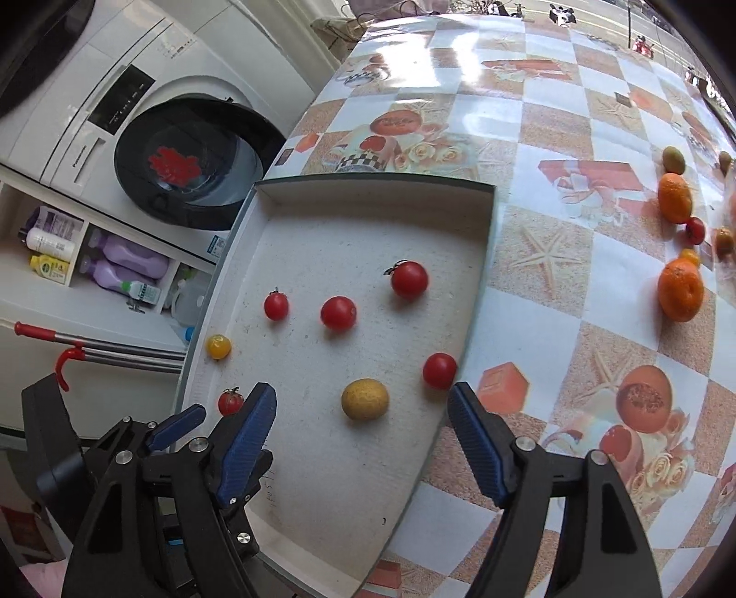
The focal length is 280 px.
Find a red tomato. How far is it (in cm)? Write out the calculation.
Position in the image: (338, 314)
Opposite edges: (320, 313), (356, 313)
Size in the image = 356 − 320 = 36 px
Physical size ≈ 2.2 cm
Depth = focal length × physical size / size in the image = 280 × 2.2 / 36 = 17.1 cm
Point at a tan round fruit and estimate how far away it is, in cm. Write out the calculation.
Position in the image: (364, 397)
Opposite edges: (341, 399), (388, 399)
Size in the image = 388 − 341 = 47 px
Physical size ≈ 2.7 cm
Depth = focal length × physical size / size in the image = 280 × 2.7 / 47 = 16.1 cm
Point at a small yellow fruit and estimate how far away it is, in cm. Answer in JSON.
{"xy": [218, 345], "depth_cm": 22.2}
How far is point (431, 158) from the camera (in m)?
0.196
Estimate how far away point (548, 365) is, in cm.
13.5
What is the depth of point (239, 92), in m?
0.651
